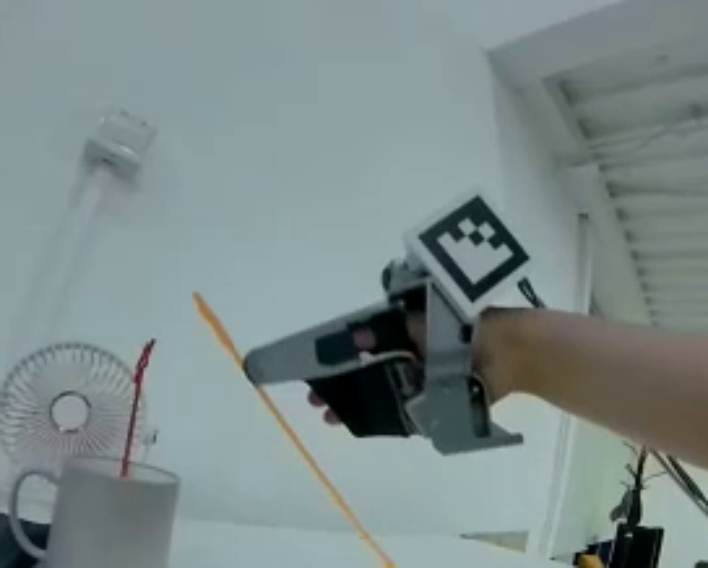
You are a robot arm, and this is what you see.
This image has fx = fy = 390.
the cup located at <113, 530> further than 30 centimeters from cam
Nope.
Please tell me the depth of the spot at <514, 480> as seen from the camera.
Looks like 127.0 centimeters.
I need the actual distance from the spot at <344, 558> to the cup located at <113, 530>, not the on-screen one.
It's about 33.6 centimeters.
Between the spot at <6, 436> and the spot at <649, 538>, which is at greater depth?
Looks like the spot at <649, 538>.
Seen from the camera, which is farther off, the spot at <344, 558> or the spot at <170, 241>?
I think the spot at <170, 241>.
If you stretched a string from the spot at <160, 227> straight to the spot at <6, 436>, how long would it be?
Best guess: 37.9 centimeters.
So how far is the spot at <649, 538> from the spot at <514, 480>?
231.8 centimeters
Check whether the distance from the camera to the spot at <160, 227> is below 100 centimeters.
Yep.
